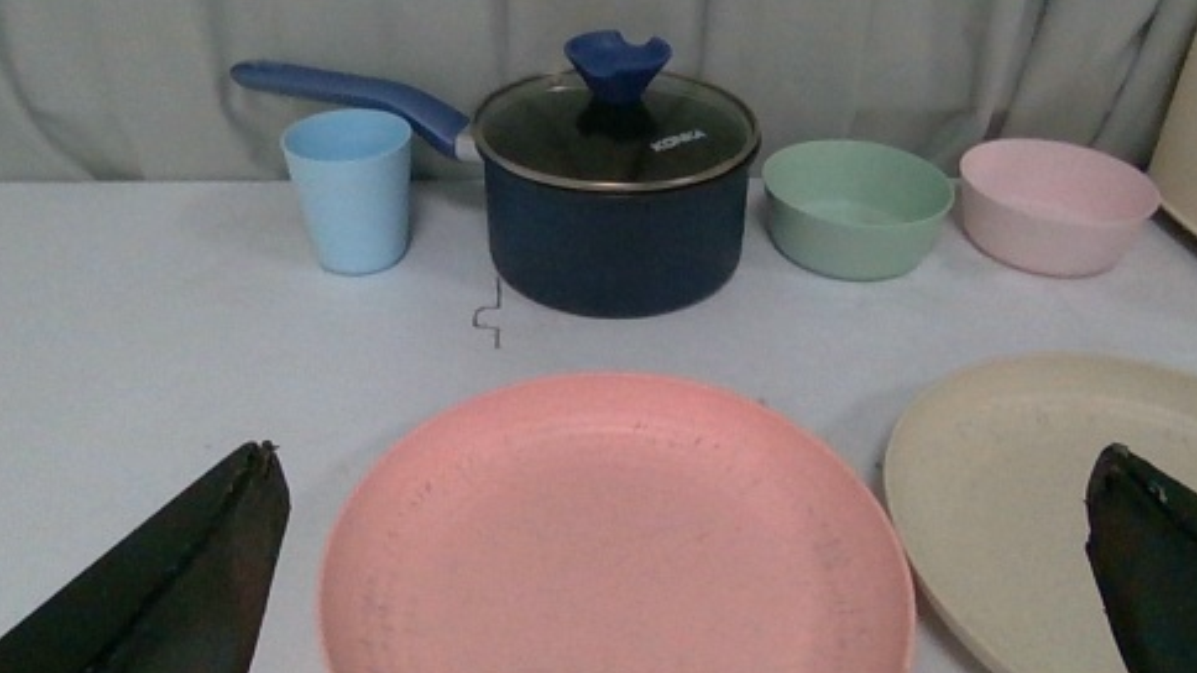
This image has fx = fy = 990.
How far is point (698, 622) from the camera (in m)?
0.393
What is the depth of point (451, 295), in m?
0.605
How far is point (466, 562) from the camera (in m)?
0.417
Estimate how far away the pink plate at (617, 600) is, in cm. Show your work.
Physical size ≈ 22.5 cm
Edges: (320, 598), (911, 598)
Size in the image = 911 - 320 = 591 px
Depth = focal length · physical size / size in the image = 990 · 22.5 / 591 = 37.7 cm
